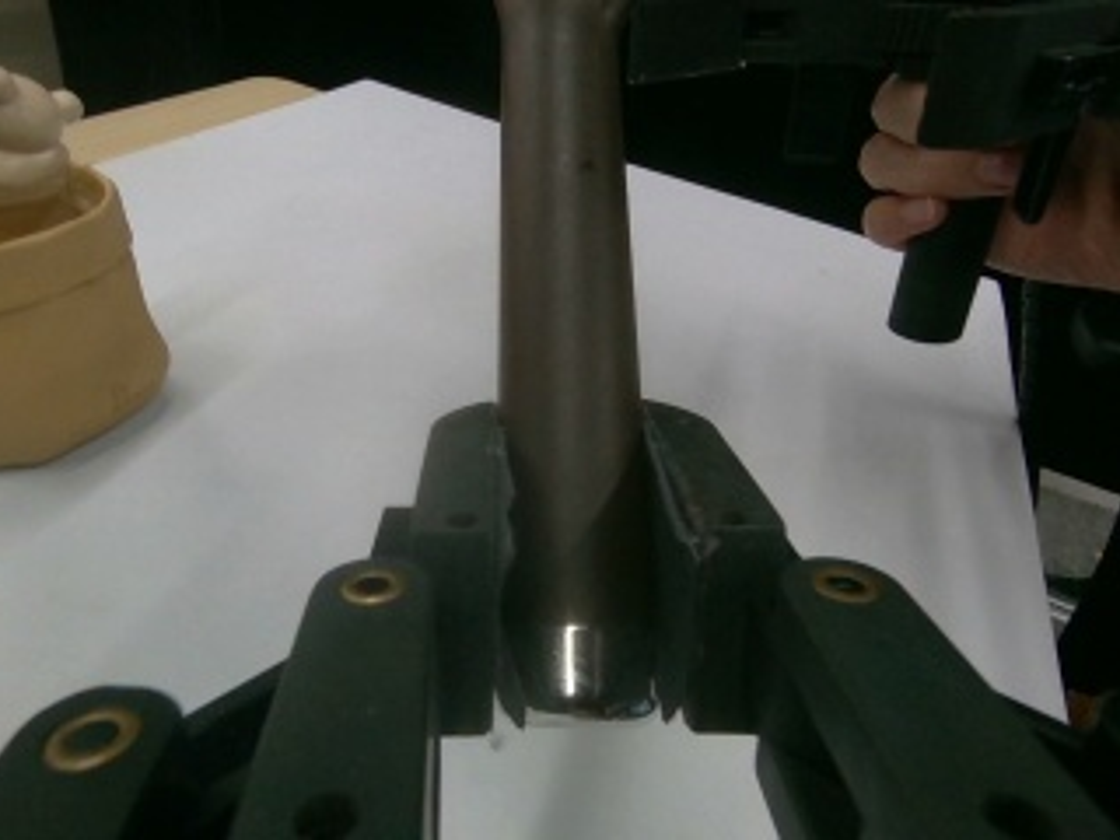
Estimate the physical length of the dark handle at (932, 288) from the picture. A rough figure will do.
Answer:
0.05 metres
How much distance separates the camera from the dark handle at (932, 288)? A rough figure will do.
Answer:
0.25 metres
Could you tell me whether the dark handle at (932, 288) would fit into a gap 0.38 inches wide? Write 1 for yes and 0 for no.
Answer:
0
